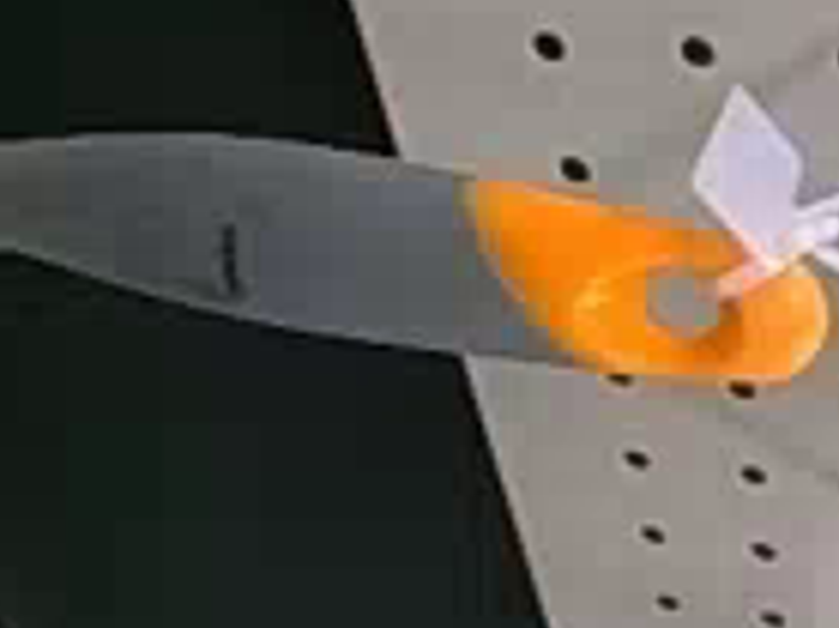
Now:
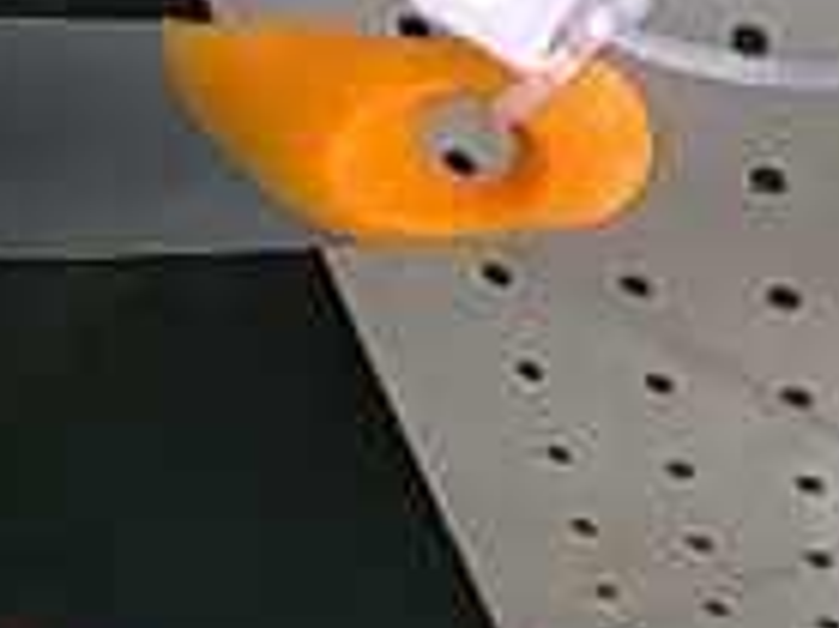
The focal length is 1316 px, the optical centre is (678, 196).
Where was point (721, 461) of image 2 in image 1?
[801, 545]
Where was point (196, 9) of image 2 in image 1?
[381, 134]
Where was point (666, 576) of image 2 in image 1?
out of view
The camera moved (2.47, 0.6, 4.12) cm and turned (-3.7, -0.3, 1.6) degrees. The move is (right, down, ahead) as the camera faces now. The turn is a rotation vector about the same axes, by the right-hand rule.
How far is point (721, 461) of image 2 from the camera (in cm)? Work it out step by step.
Same point in image 1: (801, 545)
Lens distortion: small
Corrected for the turn = (801, 545) rotated by (3.7, 0.3, -1.6) degrees = (814, 452)
Parallax in x = 814 - 721 = 93 px
Pixels from centre = 814 - 678 = 136 px
Depth = (focal length · move right - pixels from centre · move ahead) / parallax = (1316 · 2.47 - 136 · 4.12) / 93 = (3250.52 - 560.32) / 93 = 2690.2 / 93 = 28.9 cm
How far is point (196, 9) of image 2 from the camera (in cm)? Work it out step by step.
Same point in image 1: (381, 134)
Lens distortion: small
Corrected for the turn = (381, 134) rotated by (3.7, 0.3, -1.6) degrees = (384, 57)
Parallax in x = 384 - 196 = 188 px
Pixels from centre = 384 - 678 = -294 px
Depth = (focal length · move right - pixels from centre · move ahead) / parallax = (1316 · 2.47 - (-294) · 4.12) / 188 = (3250.52 - (-1211.28)) / 188 = 4461.8 / 188 = 23.7 cm
